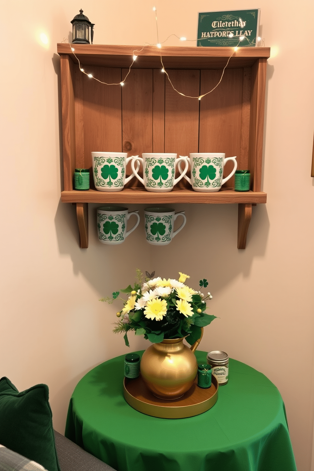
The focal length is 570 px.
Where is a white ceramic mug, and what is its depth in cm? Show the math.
Pixel: (159, 170)
Opposite edges: (133, 171), (187, 169)
Apparent span = sqrt((187 - 133)^2 + (171 - 169)^2) = 54 px
True span: about 13.7 cm
Depth = focal length * true span / apparent span = 570 * 13.7 / 54 = 144.6 cm
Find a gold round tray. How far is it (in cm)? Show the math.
Pixel: (171, 406)
Opposite edges: (124, 397), (215, 402)
Apparent span = sqrt((215 - 124)^2 + (402 - 397)^2) = 91 px
True span: about 21.9 cm
Depth = focal length * true span / apparent span = 570 * 21.9 / 91 = 137.2 cm
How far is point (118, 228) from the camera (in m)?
1.545
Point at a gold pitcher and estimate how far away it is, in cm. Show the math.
Pixel: (169, 367)
Opposite edges: (154, 395), (201, 327)
Apparent span = sqrt((201 - 154)^2 + (395 - 327)^2) = 83 px
True span: about 19.6 cm
Depth = focal length * true span / apparent span = 570 * 19.6 / 83 = 134.6 cm
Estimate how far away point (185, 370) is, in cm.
135.2
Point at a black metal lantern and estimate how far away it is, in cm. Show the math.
Pixel: (82, 29)
Opposite edges: (80, 9), (84, 44)
Apparent span = sqrt((84 - 80)^2 + (44 - 9)^2) = 35 px
True span: about 8.6 cm
Depth = focal length * true span / apparent span = 570 * 8.6 / 35 = 140.1 cm
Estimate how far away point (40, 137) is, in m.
1.398
